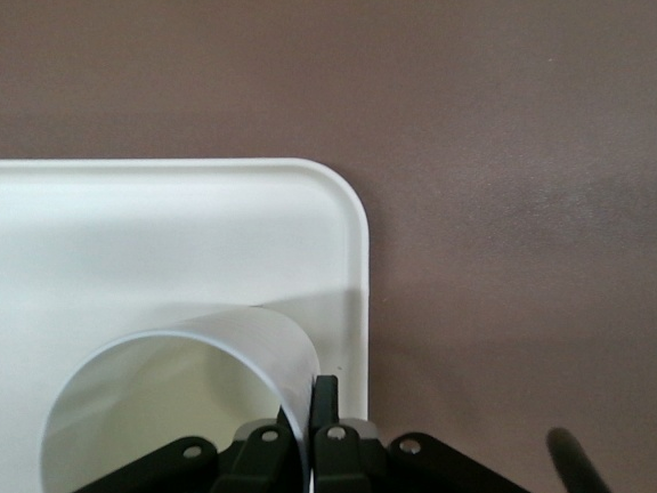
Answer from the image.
- how far away is the point at [625, 75] from the camera in this shot
(in millimetres) Reply in plain English.
- 191 mm, roughly.
- Tell me the distance from the viewpoint to the point at [130, 38]. (in millimetres) Reply in plain English.
- Maybe 202 mm.
- Length of the straight line joining the point at [130, 38] and the point at [260, 287], in millimetres? Reply in plain English.
- ~129 mm
- Tell me the distance between the point at [643, 174] and the point at [625, 75]. (in millimetres) Reply in plain English.
- Around 45 mm.
- How far is it from the point at [475, 385] over to the point at [453, 108], in millimetres? Reply in plain English.
- About 126 mm, straight-line.
- What is the distance between the camera and the point at [475, 385], in millimetres? Reply in plain English.
- Looks like 201 mm.
- camera to the point at [453, 108] distance pls
(in millimetres) Reply in plain English.
- 196 mm, roughly.
- So how far away from us is the point at [260, 287] in this picture, in millimetres? Reply in plain English.
- The point at [260, 287] sits about 202 mm away.
